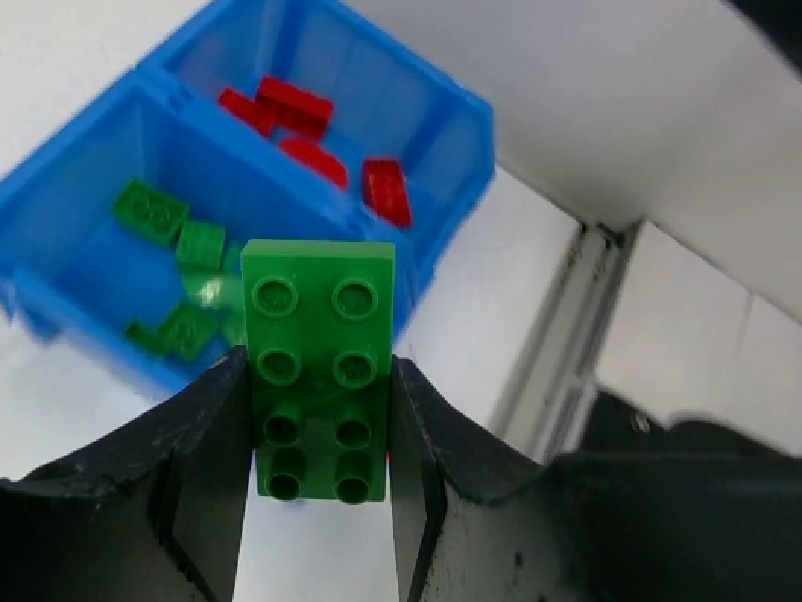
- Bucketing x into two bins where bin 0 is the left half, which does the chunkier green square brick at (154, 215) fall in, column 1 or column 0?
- Column 0
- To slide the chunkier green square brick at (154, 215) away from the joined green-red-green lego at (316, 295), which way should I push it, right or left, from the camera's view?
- Left
